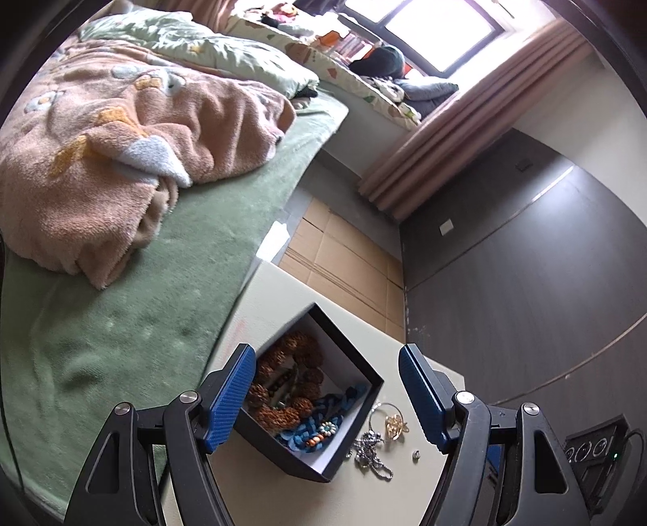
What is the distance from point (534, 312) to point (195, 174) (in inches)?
37.99

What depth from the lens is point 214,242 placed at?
255 millimetres

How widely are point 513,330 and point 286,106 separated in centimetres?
94.9

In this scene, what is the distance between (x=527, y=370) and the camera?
0.545 m

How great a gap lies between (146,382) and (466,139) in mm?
1721

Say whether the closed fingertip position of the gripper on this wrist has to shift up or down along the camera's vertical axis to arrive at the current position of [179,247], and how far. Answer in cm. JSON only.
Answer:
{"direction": "up", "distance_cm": 6.9}

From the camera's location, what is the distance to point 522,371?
0.559 m

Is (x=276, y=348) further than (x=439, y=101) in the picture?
No

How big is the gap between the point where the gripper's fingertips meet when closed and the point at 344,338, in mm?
92

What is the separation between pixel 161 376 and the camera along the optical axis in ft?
0.517

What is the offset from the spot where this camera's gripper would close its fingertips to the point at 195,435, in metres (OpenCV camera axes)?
(-0.040, 0.013, -0.072)

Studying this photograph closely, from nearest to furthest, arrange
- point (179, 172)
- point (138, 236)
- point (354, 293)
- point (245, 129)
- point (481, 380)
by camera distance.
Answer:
point (138, 236) → point (179, 172) → point (245, 129) → point (481, 380) → point (354, 293)

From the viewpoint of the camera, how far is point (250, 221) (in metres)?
0.307

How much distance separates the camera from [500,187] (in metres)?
1.018

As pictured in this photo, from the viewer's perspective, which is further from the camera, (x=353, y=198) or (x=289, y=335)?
(x=353, y=198)

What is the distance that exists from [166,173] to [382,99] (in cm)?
152.5

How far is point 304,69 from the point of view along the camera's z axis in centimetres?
62.6

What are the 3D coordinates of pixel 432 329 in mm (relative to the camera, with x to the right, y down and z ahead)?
(471, 215, 1019)

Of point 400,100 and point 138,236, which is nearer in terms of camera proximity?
point 138,236

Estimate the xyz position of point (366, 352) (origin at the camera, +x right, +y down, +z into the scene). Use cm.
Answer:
(5.4, 9.2, 31.2)

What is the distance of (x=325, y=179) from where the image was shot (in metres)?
1.504

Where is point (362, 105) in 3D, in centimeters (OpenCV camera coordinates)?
(23.0, -109.2, 126.0)

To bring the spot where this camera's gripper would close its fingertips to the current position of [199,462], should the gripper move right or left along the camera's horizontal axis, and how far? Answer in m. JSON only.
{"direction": "left", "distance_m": 0.033}

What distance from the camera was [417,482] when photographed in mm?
235

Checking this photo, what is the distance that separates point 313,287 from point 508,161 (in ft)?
4.295

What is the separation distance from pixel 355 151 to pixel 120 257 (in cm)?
162.6

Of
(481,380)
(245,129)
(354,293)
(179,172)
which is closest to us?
(179,172)
